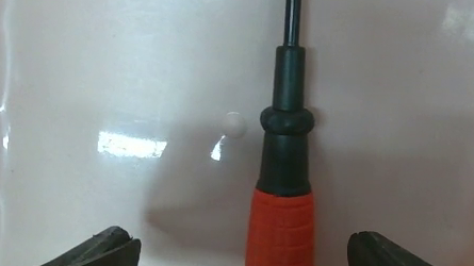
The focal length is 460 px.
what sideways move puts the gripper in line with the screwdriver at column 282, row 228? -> Right 0.5 in
